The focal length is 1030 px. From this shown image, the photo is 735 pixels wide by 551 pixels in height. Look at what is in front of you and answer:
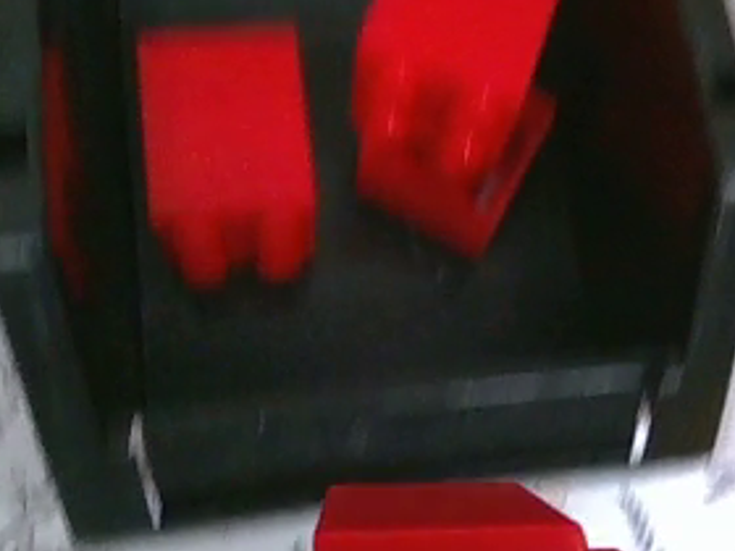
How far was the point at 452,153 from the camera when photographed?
0.652 feet

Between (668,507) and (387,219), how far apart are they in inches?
3.53

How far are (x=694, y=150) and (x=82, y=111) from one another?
10.6cm

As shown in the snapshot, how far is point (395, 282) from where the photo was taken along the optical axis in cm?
22.8

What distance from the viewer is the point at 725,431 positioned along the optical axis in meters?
0.19

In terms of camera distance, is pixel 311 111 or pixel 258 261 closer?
pixel 258 261

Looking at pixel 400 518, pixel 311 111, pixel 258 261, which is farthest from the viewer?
pixel 311 111

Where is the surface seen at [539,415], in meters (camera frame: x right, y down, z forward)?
(0.031, 0.025, 0.182)

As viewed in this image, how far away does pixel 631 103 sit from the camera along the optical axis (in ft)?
0.62

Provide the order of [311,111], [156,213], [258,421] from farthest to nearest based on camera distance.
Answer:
[311,111] → [156,213] → [258,421]

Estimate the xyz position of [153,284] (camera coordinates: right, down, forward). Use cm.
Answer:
(-4.6, 0.2, 22.6)

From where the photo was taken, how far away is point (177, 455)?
0.577 feet

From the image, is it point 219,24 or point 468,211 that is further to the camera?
point 219,24

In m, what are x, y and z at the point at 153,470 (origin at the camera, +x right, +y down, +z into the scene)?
(-0.036, 0.033, 0.177)

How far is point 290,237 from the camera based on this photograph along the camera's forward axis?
207mm

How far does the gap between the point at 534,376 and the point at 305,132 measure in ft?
0.22

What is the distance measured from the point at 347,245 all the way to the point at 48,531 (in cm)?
8.6

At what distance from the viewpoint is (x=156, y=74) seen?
0.669 ft

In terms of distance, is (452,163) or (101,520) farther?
(452,163)

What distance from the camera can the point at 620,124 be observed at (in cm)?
19.7

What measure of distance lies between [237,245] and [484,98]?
0.196ft

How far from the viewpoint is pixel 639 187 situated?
0.19 m

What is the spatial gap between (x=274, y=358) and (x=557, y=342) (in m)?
0.06
